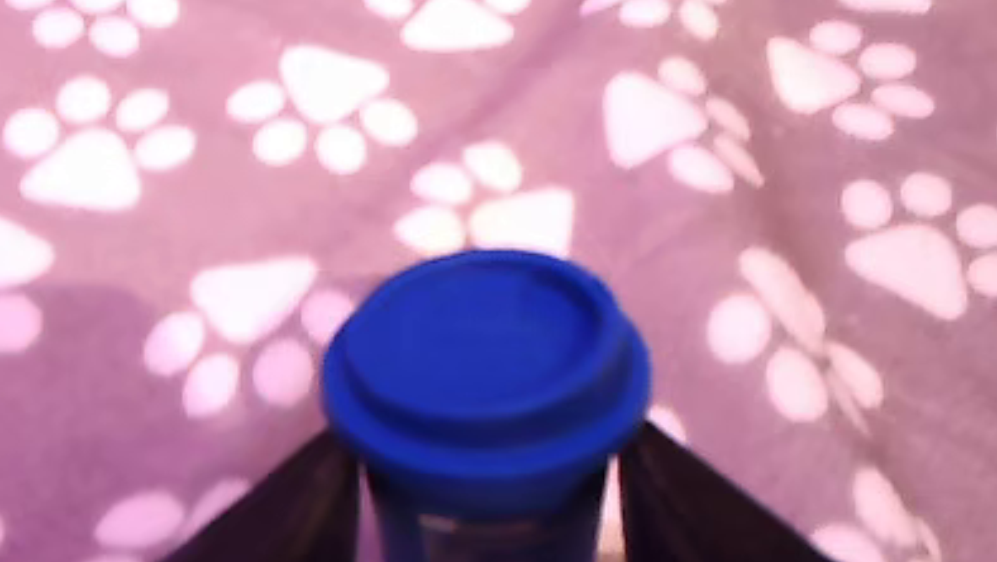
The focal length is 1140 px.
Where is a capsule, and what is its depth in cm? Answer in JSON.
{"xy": [489, 418], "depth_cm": 10.7}
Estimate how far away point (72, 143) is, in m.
0.204
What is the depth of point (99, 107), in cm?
21.0
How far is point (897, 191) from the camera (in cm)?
20.9
